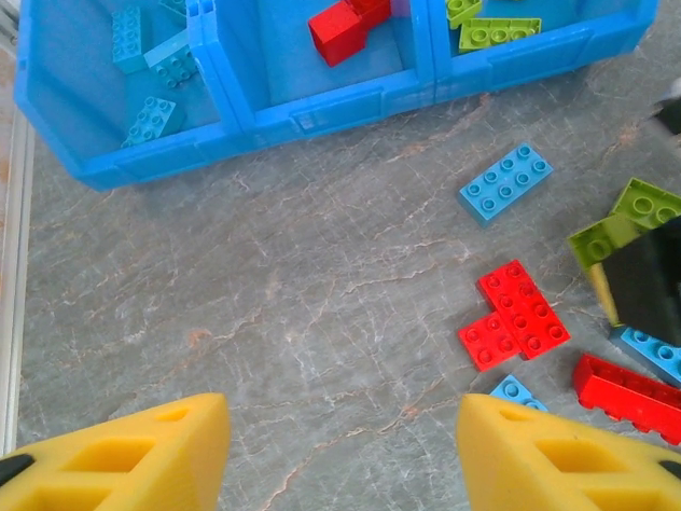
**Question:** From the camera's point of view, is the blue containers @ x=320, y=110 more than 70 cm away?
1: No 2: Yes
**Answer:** 1

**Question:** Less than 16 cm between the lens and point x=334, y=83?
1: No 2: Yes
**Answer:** 1

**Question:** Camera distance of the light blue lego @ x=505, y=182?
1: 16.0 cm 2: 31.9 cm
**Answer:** 2

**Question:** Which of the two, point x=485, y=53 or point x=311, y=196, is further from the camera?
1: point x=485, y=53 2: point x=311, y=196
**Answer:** 2

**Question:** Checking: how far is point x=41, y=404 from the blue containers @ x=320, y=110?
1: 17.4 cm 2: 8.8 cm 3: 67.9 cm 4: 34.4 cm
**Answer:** 4

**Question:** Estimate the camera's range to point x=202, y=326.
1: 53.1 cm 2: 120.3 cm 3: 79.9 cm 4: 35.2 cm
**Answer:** 4

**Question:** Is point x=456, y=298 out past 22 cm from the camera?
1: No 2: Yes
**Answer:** 2

